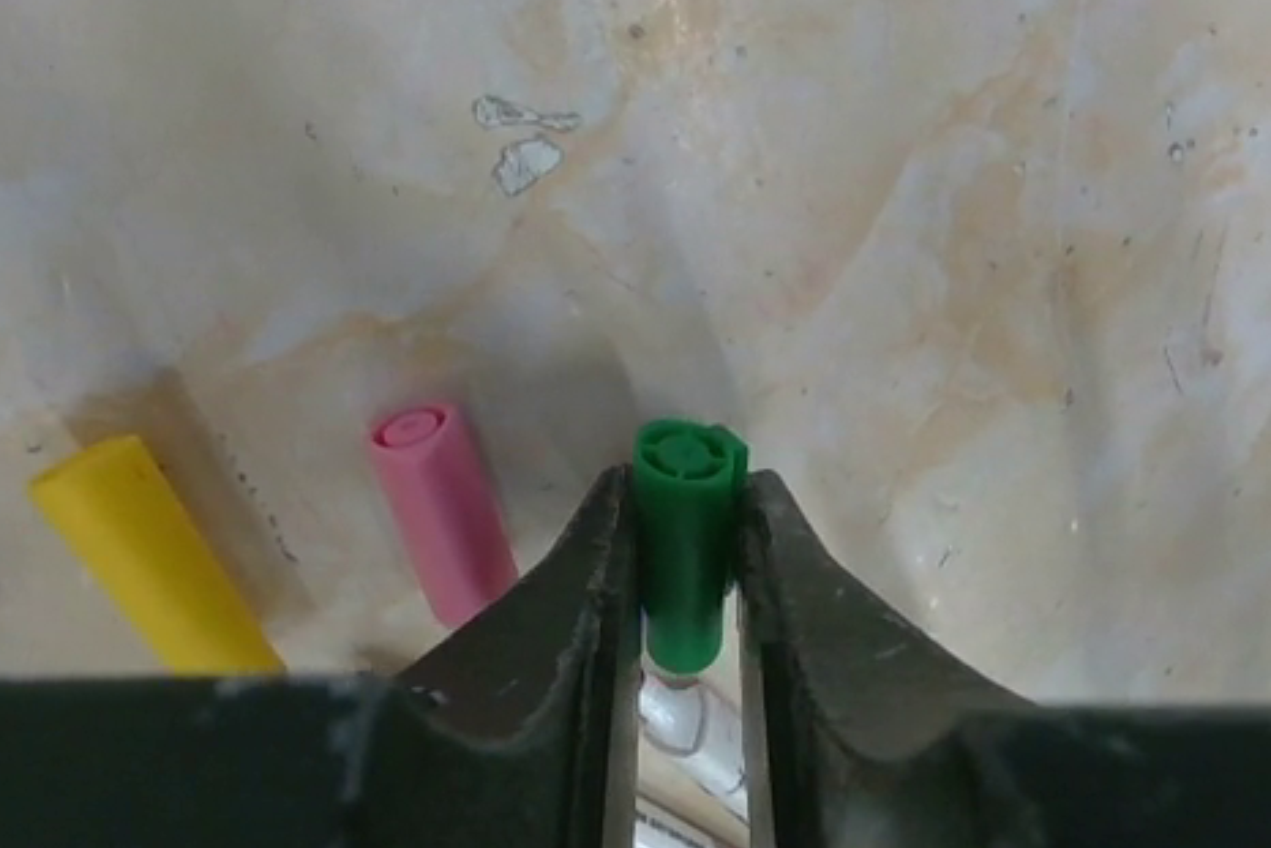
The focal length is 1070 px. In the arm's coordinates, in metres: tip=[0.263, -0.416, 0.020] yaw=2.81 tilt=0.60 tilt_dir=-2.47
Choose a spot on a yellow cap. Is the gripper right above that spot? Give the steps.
Yellow cap: at (110, 503)
Where the gripper would land: (681, 476)
Gap right in the image ≈ -0.070 m
Gap up in the image ≈ 0.017 m, after correcting for the viewing angle (in raw pixels, the point is below the landing spot)
Image right, in the arm's axes = (cos(yaw), sin(yaw)) = (cos(2.81), sin(2.81)) = (-0.946, 0.326)
Image up, in the arm's axes = (-sin(yaw), cos(yaw)) = (-0.326, -0.946)
Move = gap right × image right + gap up × image up = -0.070 × (-0.946, 0.326) + 0.017 × (-0.326, -0.946) = (0.061, -0.039) m
New position = tip + move = (0.263, -0.416) + (0.061, -0.039) = (0.324, -0.455) m
Length of the move = √(0.061² + (-0.039)²) = 0.072 m
Lined up (within 0.02 m)? 0.072 ≥ 0.02, so no
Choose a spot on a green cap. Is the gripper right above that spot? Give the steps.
Green cap: at (691, 467)
Where the gripper would land: (681, 476)
Gap right in the image ≈ -0.006 m
Gap up in the image ≈ 0.013 m
Image right, in the arm's axes = (cos(yaw), sin(yaw)) = (cos(2.81), sin(2.81)) = (-0.946, 0.326)
Image up, in the arm's axes = (-sin(yaw), cos(yaw)) = (-0.326, -0.946)
Move = gap right × image right + gap up × image up = -0.006 × (-0.946, 0.326) + 0.013 × (-0.326, -0.946) = (0.001, -0.014) m
New position = tip + move = (0.263, -0.416) + (0.001, -0.014) = (0.264, -0.430) m
Length of the move = √(0.001² + (-0.014)²) = 0.014 m
Lined up (within 0.02 m)? 0.014 < 0.02, so yes
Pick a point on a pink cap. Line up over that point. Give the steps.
Pink cap: at (424, 456)
Where the gripper would land: (681, 476)
Gap right in the image ≈ -0.037 m
Gap up in the image ≈ 0.015 m
Image right, in the arm's axes = (cos(yaw), sin(yaw)) = (cos(2.81), sin(2.81)) = (-0.946, 0.326)
Image up, in the arm's axes = (-sin(yaw), cos(yaw)) = (-0.326, -0.946)
Move = gap right × image right + gap up × image up = -0.037 × (-0.946, 0.326) + 0.015 × (-0.326, -0.946) = (0.030, -0.026) m
New position = tip + move = (0.263, -0.416) + (0.030, -0.026) = (0.293, -0.442) m
Length of the move = √(0.030² + (-0.026)²) = 0.040 m
Lined up before moving (within 0.02 m)? 0.040 ≥ 0.02, so no
